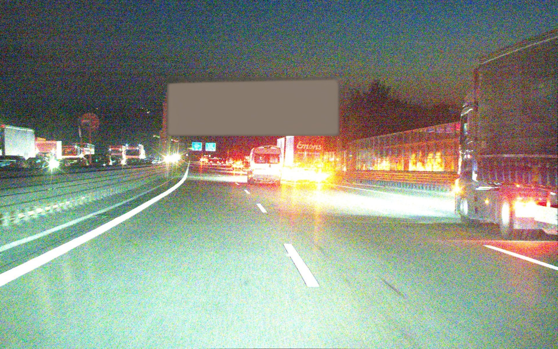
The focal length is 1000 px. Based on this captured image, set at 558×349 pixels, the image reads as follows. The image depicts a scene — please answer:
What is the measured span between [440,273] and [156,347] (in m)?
6.54

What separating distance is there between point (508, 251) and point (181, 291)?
308 inches

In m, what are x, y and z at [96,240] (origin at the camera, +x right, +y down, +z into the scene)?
(-3.39, 1.30, 18.73)

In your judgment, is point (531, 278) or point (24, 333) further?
point (531, 278)

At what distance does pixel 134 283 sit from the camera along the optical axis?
12444 millimetres

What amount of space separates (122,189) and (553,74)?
2375cm

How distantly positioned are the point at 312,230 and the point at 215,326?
12968 mm

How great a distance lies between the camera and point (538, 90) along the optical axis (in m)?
19.0

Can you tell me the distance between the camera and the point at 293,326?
30.1 feet

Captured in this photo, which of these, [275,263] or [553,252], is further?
[553,252]

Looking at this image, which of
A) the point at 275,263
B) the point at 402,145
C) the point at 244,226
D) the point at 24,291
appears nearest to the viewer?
the point at 24,291

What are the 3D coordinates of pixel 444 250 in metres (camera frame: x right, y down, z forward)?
(2.93, 1.38, 17.46)

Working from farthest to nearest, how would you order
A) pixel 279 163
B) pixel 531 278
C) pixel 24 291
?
1. pixel 279 163
2. pixel 531 278
3. pixel 24 291

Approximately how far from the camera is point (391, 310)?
10.3 m

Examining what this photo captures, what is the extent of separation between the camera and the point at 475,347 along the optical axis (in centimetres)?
827

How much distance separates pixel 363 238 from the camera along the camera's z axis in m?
19.8

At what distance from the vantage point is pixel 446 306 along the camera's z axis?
10.6m

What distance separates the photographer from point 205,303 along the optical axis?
35.0 ft

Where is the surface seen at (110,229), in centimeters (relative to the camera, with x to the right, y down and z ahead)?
(-359, 126, 2146)

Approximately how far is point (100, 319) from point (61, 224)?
40.6 ft

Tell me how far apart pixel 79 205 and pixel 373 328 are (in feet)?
65.1

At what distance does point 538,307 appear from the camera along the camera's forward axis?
1057 cm

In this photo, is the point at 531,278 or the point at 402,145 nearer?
the point at 531,278
